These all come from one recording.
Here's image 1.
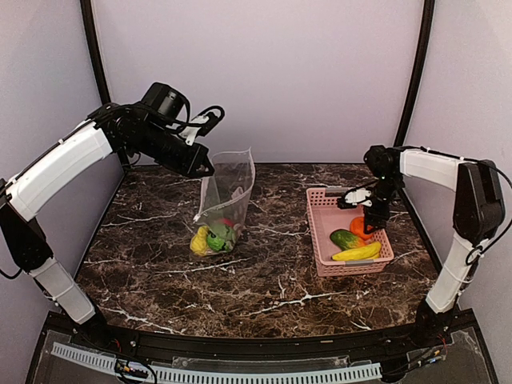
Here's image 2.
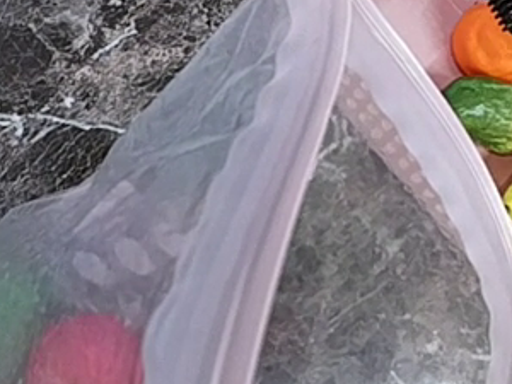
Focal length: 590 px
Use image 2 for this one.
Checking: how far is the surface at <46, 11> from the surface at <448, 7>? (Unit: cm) Approx. 36.3 centimetres.
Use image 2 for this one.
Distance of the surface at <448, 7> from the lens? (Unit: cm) Approx. 52.6 centimetres.
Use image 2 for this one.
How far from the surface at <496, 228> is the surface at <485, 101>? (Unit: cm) Approx. 33.1 centimetres.
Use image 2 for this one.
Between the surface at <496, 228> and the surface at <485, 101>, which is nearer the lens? The surface at <496, 228>.
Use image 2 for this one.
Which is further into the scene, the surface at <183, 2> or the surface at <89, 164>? The surface at <183, 2>.
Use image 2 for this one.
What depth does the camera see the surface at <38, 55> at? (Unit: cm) Approx. 41.1 centimetres.
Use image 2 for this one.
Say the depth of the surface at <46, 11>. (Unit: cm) Approx. 42.5 centimetres.
